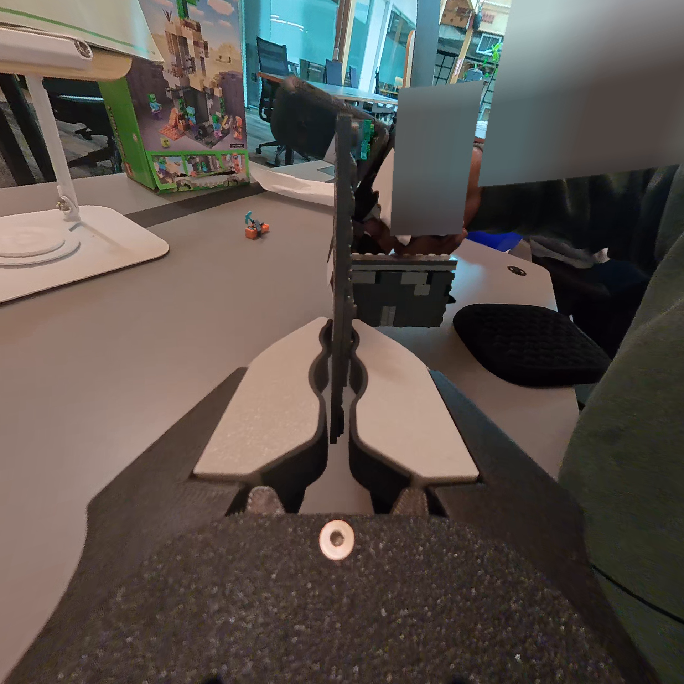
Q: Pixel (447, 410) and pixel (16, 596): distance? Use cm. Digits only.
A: 20.9
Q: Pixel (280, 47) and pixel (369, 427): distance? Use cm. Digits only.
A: 447.2
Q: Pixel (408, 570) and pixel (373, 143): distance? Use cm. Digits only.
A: 27.3
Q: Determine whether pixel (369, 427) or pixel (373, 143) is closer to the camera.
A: pixel (369, 427)
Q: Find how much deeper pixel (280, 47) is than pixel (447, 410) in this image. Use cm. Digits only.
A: 303.1
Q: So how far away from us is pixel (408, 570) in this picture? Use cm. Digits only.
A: 4.6
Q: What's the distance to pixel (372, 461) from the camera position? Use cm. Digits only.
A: 6.8
